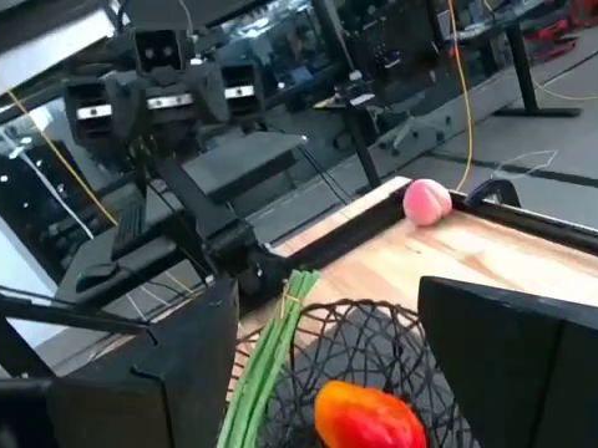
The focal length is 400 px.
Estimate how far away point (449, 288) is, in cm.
9.2
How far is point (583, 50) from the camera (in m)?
3.770
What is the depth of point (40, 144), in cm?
323.9
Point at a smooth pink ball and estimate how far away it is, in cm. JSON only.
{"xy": [427, 198], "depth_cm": 66.6}
